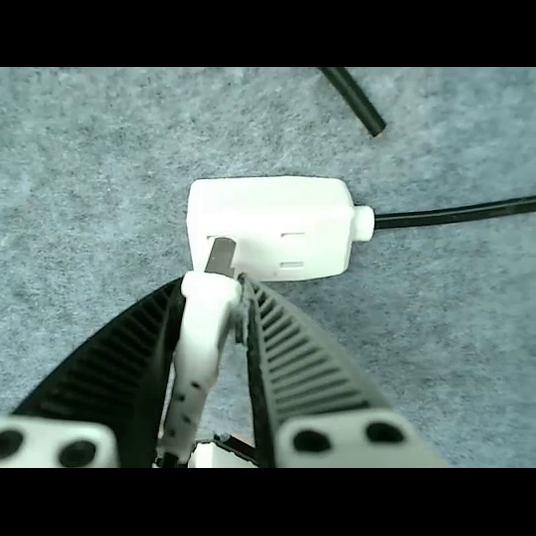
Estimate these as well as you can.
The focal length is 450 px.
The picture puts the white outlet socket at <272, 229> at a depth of thirteen centimetres.
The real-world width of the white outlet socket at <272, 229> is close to three centimetres.
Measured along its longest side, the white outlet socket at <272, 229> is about six centimetres.
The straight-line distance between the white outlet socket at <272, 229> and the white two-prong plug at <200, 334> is four centimetres.
